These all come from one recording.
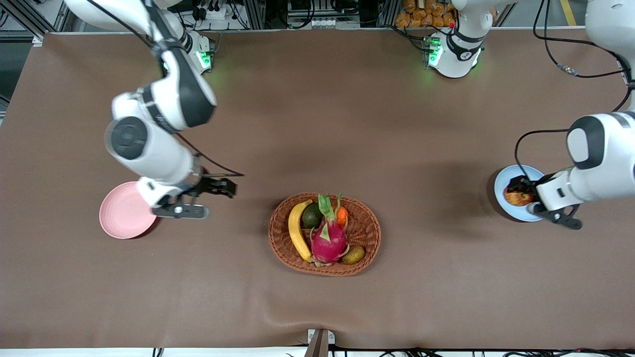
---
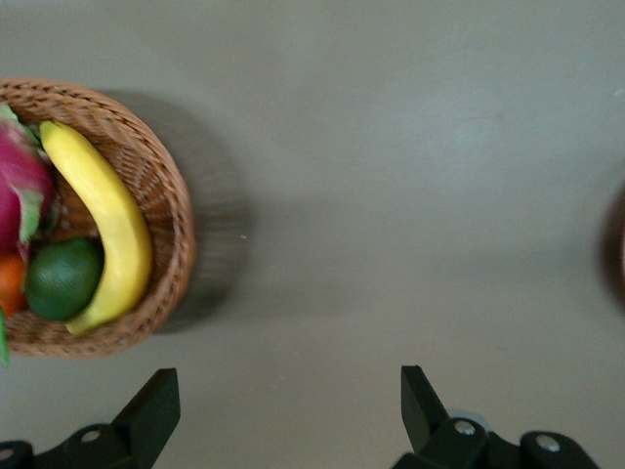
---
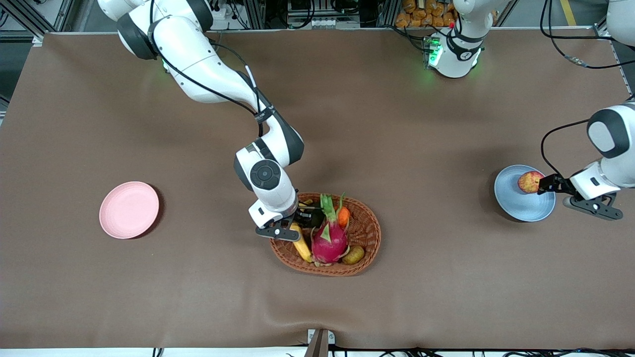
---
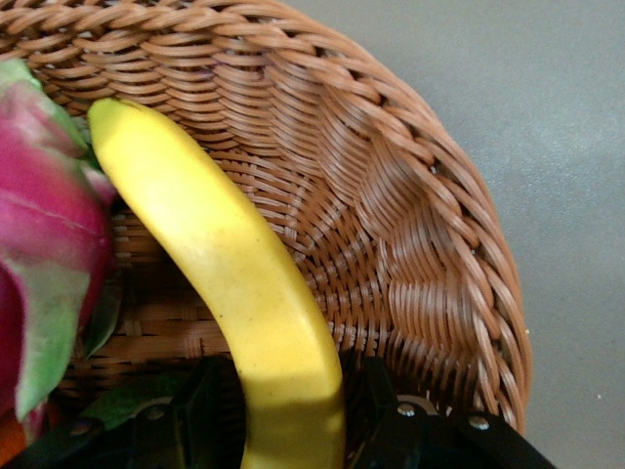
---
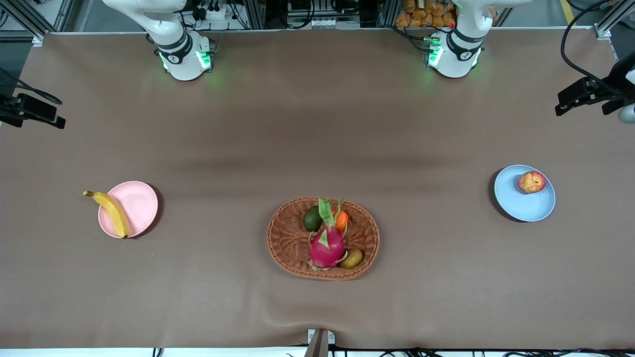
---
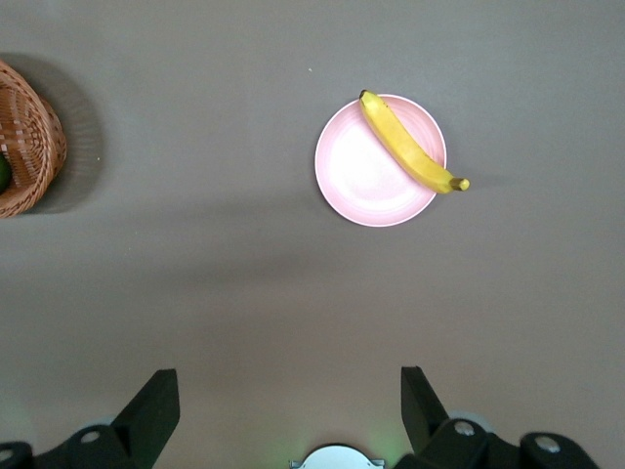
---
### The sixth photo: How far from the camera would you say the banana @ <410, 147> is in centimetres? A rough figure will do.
54 centimeters

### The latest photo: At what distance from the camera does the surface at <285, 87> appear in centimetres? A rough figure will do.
58 centimeters

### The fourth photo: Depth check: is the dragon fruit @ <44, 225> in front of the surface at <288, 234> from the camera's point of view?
yep

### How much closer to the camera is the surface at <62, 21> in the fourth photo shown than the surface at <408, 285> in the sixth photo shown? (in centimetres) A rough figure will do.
52 centimeters

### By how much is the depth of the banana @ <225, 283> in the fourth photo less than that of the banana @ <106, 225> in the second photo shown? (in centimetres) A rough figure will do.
20 centimeters

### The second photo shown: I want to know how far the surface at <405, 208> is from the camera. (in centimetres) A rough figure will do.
37 centimeters

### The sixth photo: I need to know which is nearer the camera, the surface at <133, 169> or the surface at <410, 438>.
the surface at <410, 438>

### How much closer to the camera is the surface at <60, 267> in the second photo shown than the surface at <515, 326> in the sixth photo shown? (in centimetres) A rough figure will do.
32 centimeters

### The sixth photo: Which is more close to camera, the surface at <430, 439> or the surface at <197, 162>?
the surface at <430, 439>

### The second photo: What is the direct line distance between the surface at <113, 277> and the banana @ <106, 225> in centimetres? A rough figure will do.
5 centimeters

